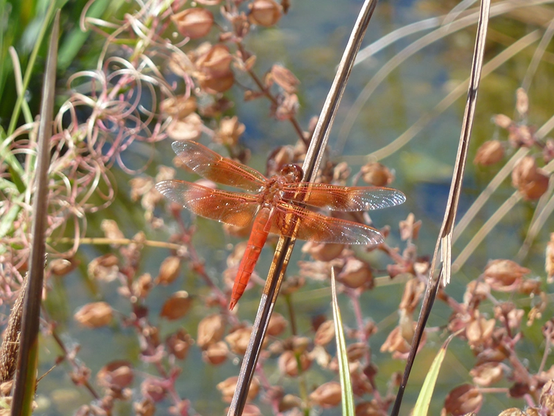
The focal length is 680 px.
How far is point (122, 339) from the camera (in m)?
0.279
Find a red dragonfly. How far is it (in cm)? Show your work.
Position in the image: (272, 204)
Endpoints: (156, 185), (405, 200)
Apparent size = √((405 - 156)² + (200 - 185)²) = 249 px
Real size ≈ 8.6 cm
Depth = focal length × real size / apparent size = 680 × 8.6 / 249 = 23.5 cm
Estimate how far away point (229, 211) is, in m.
0.245
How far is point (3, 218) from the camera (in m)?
0.269
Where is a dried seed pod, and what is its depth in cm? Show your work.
Position in the image: (503, 274)
Endpoints: (483, 275), (530, 271)
Apparent size = √((530 - 483)² + (275 - 271)²) = 47 px
Real size ≈ 1.5 cm
Depth = focal length × real size / apparent size = 680 × 1.5 / 47 = 21.7 cm
